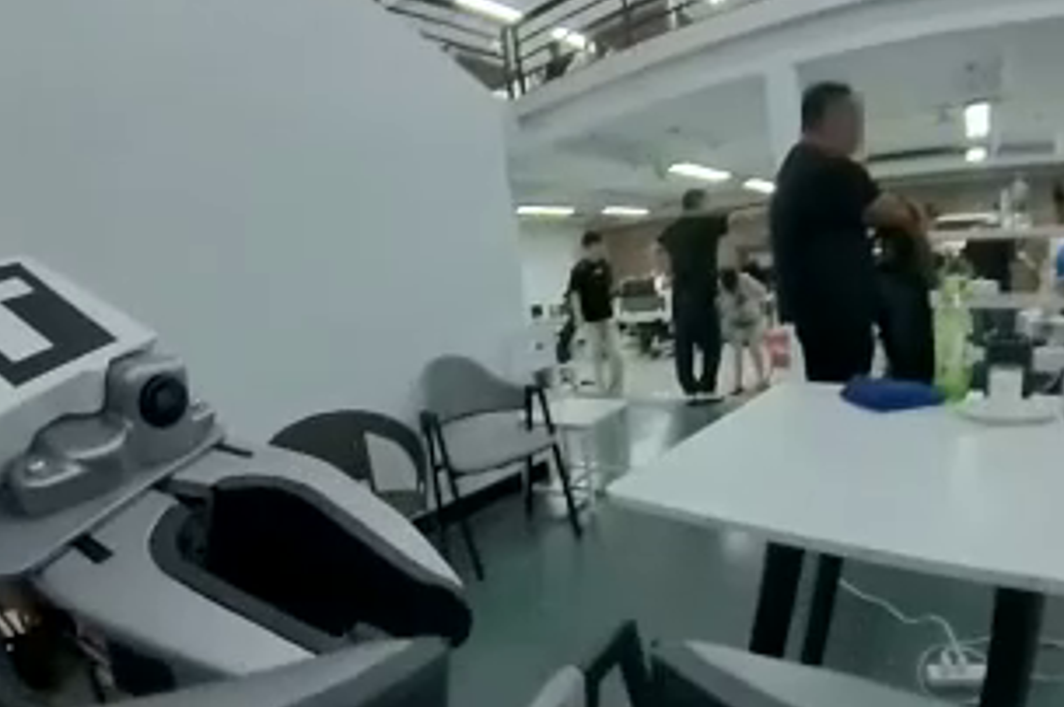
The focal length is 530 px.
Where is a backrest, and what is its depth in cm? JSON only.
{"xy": [460, 386], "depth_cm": 218.5}
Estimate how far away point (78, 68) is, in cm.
111.8
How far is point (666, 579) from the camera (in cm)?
180.4
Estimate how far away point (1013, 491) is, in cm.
48.9
